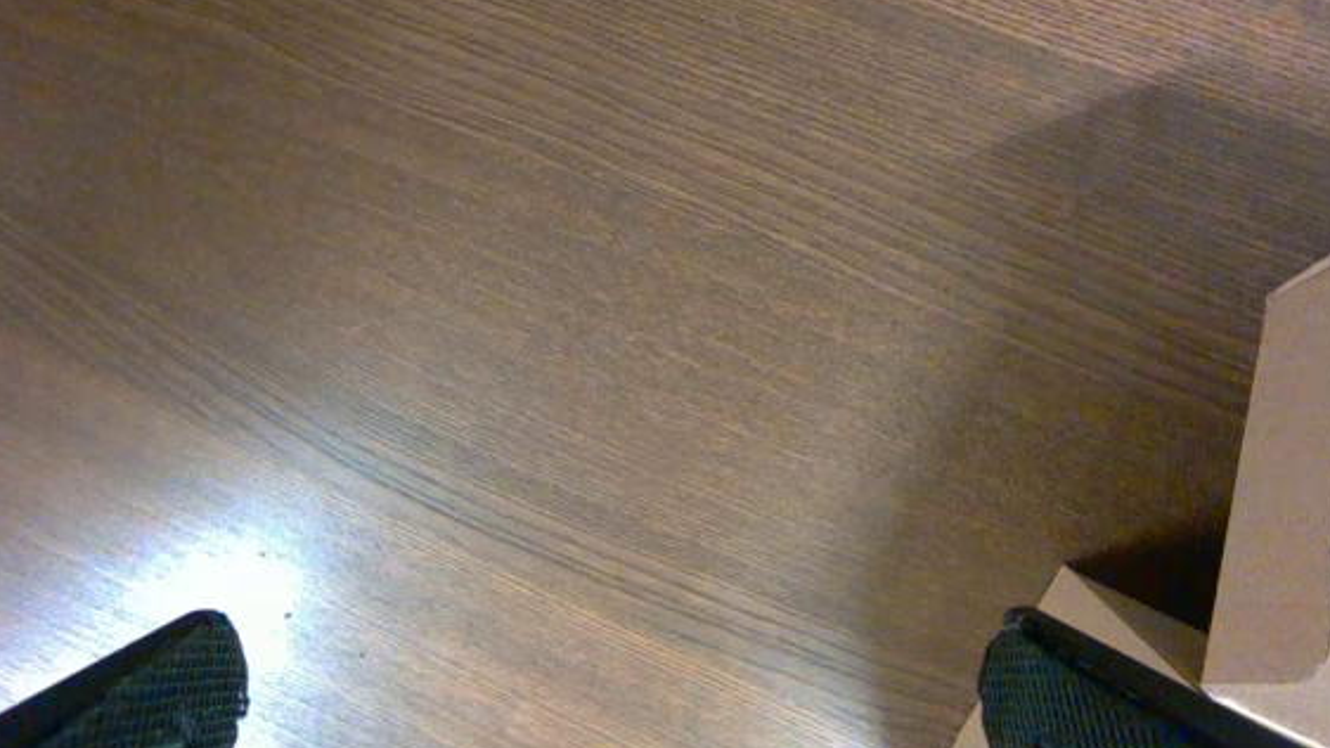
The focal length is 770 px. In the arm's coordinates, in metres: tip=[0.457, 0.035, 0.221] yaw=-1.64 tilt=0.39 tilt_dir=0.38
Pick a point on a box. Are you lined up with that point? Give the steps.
Box: pixel (1295, 647)
Spot straight below the gripper: (720, 398)
Offset right in the picture ≈ 0.148 m
Offset up in the picture ≈ -0.040 m
Picture right, in the arm's axes = (cos(yaw), sin(yaw)) = (cos(-1.64), sin(-1.64)) = (-0.069, -0.998)
Picture up, in the arm's axes = (-sin(yaw), cos(yaw)) = (0.998, -0.069)
Move = offset right * picture right + offset up * picture up = 0.148 * (-0.069, -0.998) + (-0.040) * (0.998, -0.069) = (-0.050, -0.145) m
New position = tip + move = (0.457, 0.035) + (-0.050, -0.145) = (0.407, -0.110) m
Distance to move = sqrt((-0.050)^2 + (-0.145)^2) = 0.153 m
Lined up (within 0.02 m)? 0.153 >= 0.02, so no
